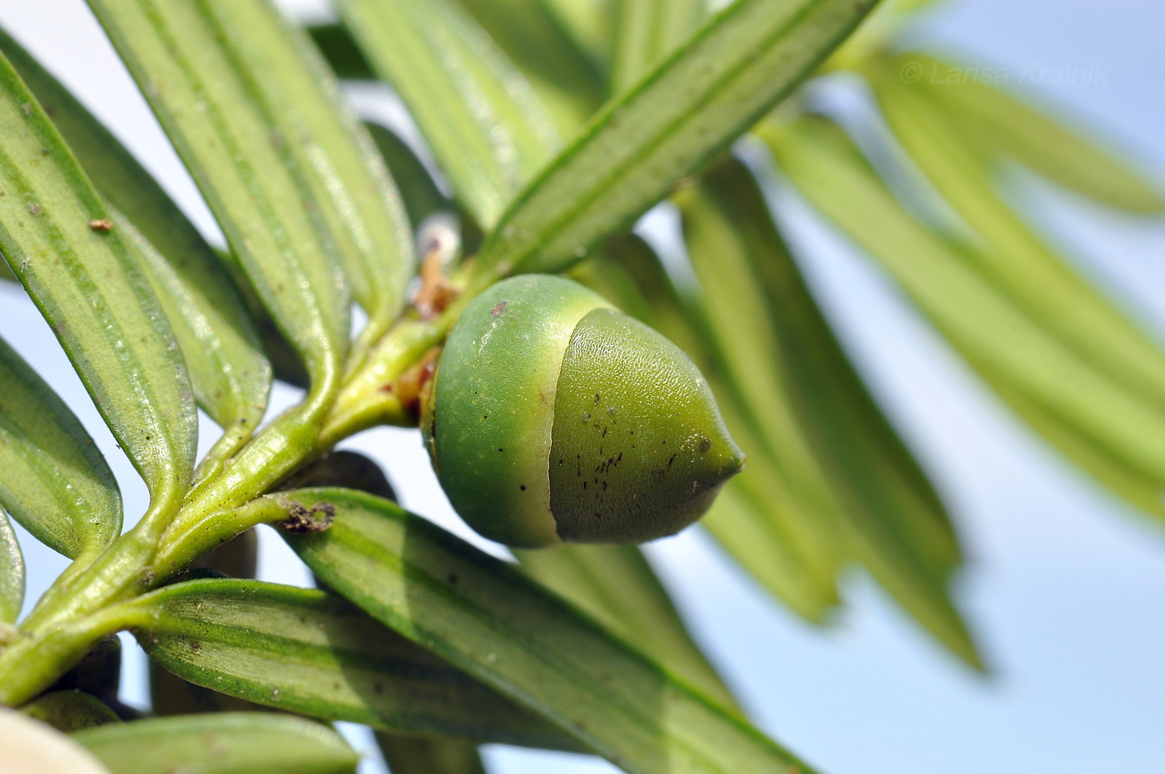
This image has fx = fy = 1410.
distance camera to the green seed cone at <543, 422> ... 2.8 cm
